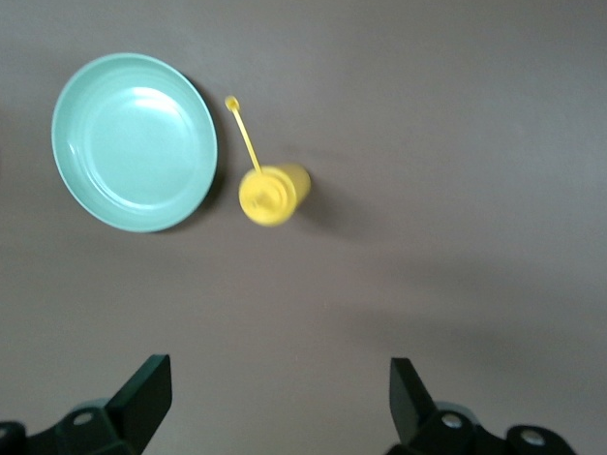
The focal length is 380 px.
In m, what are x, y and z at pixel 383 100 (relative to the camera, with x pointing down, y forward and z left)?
(-0.140, 0.412, -0.089)

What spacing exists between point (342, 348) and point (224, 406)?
0.186m

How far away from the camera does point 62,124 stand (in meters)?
0.438

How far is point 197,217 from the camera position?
1.523 ft

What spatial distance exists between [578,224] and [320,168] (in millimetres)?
297

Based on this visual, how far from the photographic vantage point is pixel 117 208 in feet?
1.506

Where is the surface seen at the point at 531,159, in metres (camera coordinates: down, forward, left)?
(-0.075, 0.406, -0.250)

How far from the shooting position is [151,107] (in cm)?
43.9

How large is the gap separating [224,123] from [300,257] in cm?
18.2

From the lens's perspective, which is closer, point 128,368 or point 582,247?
point 582,247

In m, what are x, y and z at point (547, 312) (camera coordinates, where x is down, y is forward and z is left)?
(0.100, 0.436, -0.289)

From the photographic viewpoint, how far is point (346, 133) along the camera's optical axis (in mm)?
423

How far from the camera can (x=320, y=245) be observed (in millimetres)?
452

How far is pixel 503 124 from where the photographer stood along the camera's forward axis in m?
0.403

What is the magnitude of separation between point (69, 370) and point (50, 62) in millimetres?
409

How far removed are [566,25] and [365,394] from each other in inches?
18.78

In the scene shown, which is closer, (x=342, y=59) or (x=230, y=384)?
(x=342, y=59)

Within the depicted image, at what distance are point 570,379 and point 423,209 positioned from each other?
28.0 cm

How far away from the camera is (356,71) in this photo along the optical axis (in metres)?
0.410

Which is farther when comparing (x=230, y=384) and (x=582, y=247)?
(x=230, y=384)

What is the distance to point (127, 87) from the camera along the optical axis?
1.429ft
